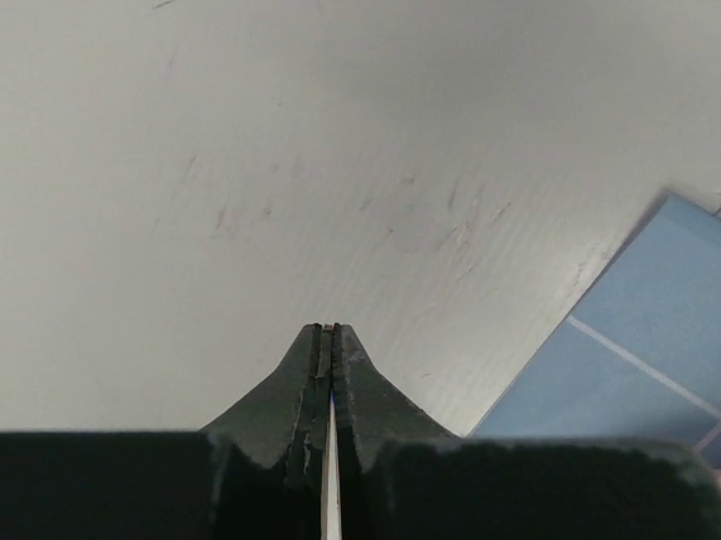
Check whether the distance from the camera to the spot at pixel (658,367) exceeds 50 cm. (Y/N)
N
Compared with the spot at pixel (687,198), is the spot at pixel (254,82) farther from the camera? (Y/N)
Y
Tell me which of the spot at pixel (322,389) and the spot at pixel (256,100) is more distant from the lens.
The spot at pixel (256,100)
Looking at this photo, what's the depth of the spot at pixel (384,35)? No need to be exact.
Approx. 23 cm
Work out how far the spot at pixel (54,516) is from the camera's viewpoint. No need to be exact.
Approx. 3 cm
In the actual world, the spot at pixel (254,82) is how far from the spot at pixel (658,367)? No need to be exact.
Approx. 22 cm
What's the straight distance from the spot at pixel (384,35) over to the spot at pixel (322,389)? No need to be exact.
Approx. 19 cm
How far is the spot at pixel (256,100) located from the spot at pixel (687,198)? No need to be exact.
Approx. 19 cm
